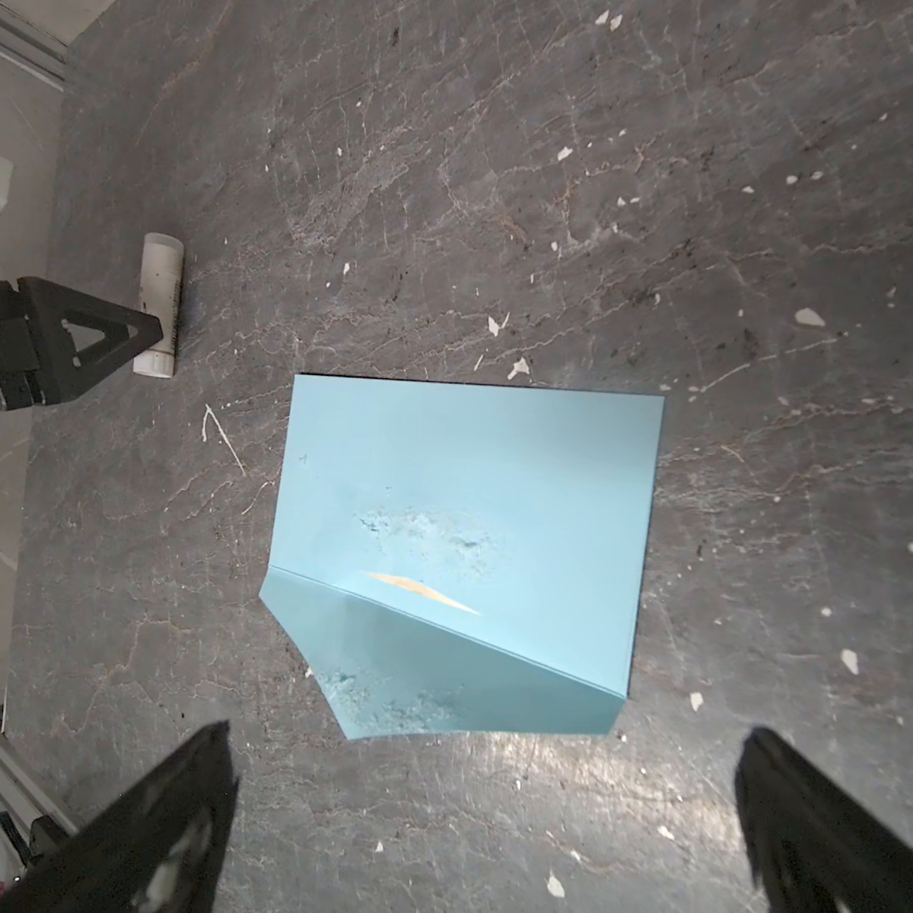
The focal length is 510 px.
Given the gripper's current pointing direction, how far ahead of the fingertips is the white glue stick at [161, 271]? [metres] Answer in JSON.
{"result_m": 0.337}
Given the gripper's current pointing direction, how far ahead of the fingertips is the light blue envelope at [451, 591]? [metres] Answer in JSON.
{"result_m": 0.127}
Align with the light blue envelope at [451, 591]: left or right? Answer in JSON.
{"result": "left"}
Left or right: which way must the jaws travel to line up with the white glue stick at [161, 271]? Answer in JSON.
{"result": "left"}
